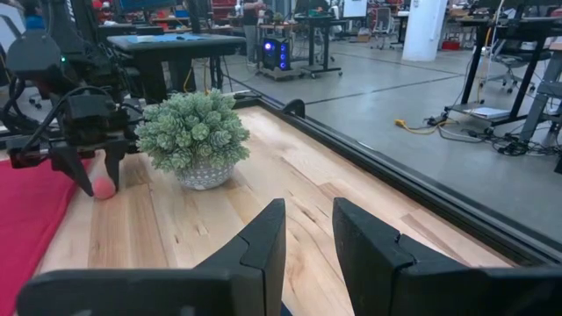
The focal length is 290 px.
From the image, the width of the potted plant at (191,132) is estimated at 12.8 cm.
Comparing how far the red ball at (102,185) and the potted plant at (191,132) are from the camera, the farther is the red ball.
